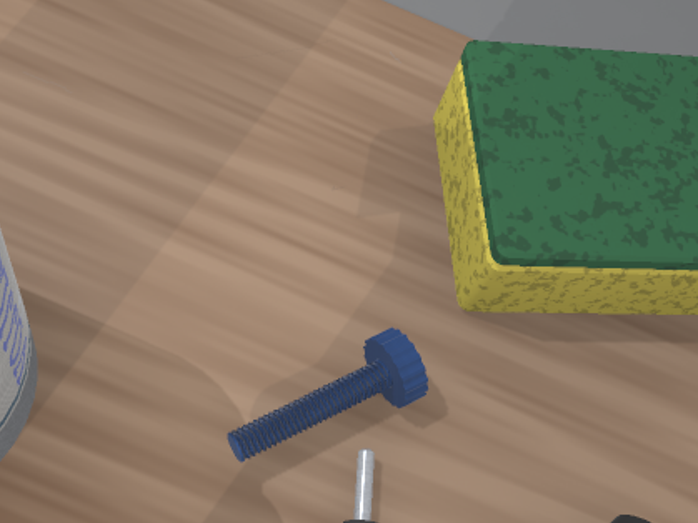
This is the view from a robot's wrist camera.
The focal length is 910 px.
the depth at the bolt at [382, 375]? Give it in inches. 8.8 inches, roughly.
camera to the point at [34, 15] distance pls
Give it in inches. It's about 10.6 inches away.
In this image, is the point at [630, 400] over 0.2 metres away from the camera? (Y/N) Y.
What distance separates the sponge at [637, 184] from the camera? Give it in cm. Maybe 23.8 centimetres.
